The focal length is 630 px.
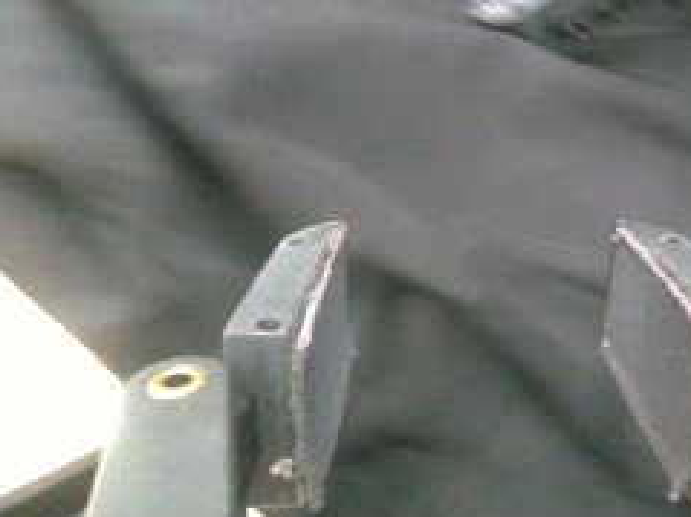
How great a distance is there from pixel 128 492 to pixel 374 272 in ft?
0.305

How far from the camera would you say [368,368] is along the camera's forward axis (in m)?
0.129

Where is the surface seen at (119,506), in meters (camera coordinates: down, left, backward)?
(0.021, 0.018, -0.055)

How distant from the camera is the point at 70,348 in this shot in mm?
137

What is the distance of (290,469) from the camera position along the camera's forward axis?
7.5 cm

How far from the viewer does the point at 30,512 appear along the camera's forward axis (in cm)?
6.8

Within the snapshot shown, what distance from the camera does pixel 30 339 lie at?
138 mm

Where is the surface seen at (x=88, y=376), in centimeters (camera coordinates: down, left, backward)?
(2.4, 5.1, -13.3)

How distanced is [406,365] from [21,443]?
0.076 m

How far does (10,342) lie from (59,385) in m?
0.018

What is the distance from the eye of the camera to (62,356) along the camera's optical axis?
13.6cm

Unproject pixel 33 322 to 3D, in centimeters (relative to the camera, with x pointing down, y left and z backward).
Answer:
(1.3, 6.5, -14.1)

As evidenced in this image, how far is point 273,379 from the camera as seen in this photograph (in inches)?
2.88

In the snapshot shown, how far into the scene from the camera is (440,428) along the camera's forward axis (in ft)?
0.396

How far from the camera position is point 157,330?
13.6cm
